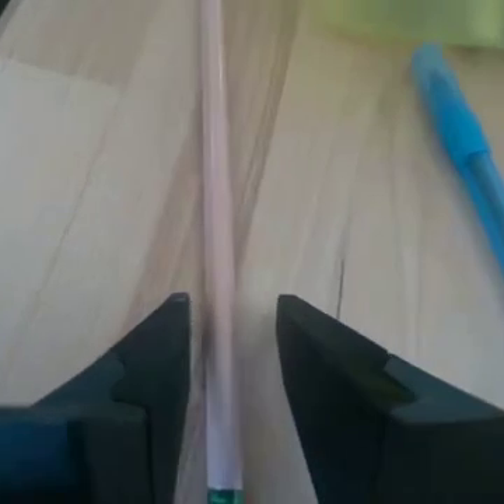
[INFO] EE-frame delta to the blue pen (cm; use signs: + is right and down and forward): [7.2, -2.4, 2.1]
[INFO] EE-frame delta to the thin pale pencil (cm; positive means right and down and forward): [-0.4, -2.4, 1.8]
